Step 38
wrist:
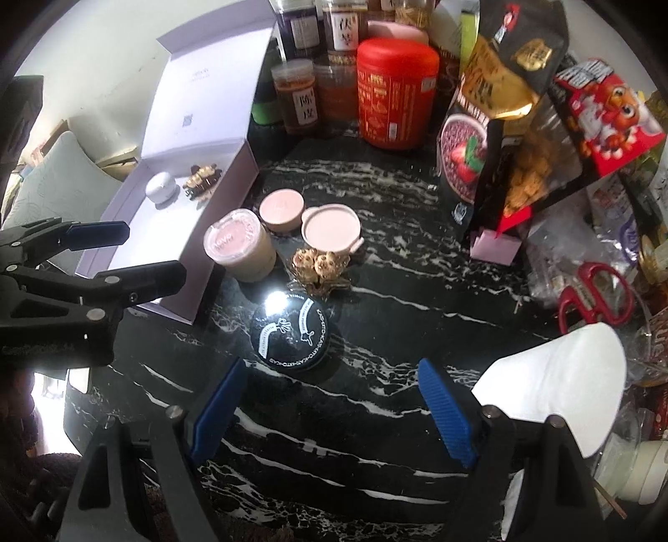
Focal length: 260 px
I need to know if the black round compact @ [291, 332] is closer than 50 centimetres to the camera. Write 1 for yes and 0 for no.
1

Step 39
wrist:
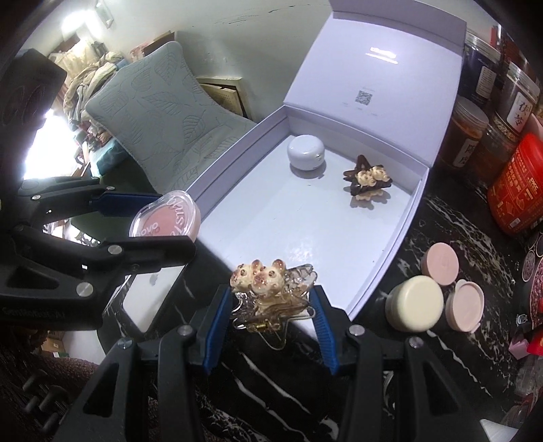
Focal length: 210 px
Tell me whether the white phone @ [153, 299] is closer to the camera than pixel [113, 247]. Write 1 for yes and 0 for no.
0

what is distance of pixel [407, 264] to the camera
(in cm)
20.3 centimetres

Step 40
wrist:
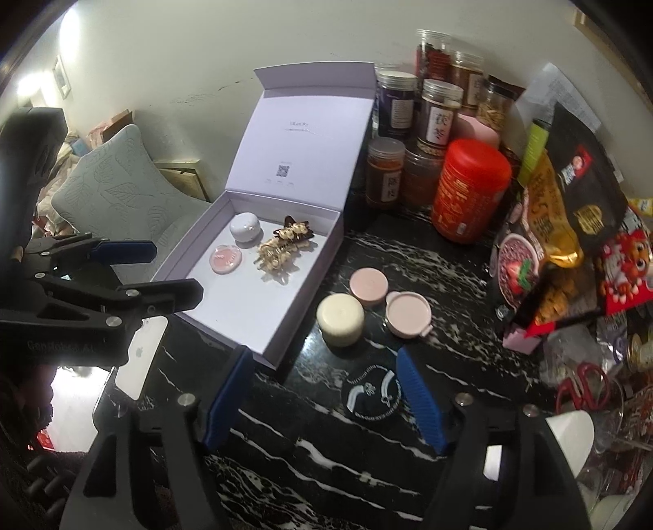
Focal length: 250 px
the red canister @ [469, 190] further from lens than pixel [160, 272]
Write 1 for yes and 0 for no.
0

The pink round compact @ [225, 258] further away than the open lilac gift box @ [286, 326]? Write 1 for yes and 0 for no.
1

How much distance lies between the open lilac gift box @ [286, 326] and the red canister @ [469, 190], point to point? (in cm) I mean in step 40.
29.9 centimetres

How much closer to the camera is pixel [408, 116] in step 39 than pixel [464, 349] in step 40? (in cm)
10.7 centimetres

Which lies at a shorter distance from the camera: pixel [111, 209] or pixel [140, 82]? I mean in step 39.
Pixel [111, 209]

